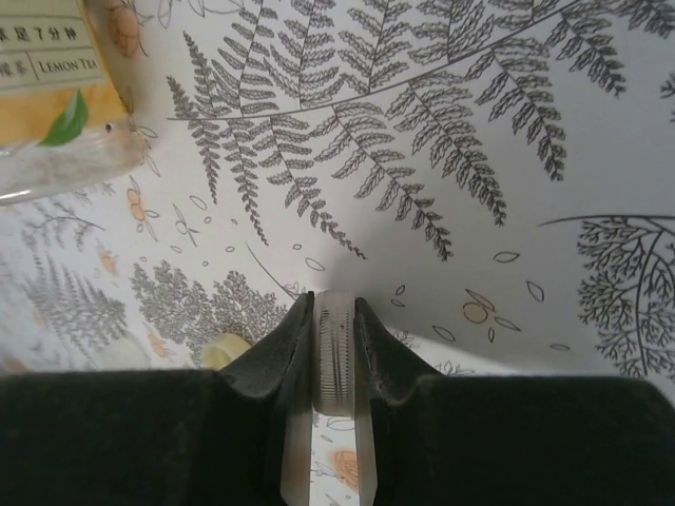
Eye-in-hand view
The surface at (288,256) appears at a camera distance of 159 mm.
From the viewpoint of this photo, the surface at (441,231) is 120 mm away.
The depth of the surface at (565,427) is 32 mm.
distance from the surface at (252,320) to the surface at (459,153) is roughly 122 mm
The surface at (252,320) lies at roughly 189 mm from the camera.
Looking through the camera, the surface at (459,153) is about 108 mm away.
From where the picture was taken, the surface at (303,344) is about 100 mm away.
